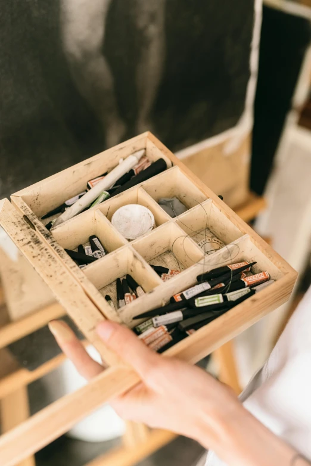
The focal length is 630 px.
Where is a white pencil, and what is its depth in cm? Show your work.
Position in the image: (100, 187)
Edges: (53, 227), (143, 150)
Apparent span = sqrt((143 - 53)^2 + (227 - 150)^2) = 118 px
Actual span: about 11.5 cm
Depth = focal length * actual span / apparent span = 630 * 11.5 / 118 = 61.4 cm
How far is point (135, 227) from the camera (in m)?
0.588
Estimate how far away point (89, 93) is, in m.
0.701
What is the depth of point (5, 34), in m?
0.597
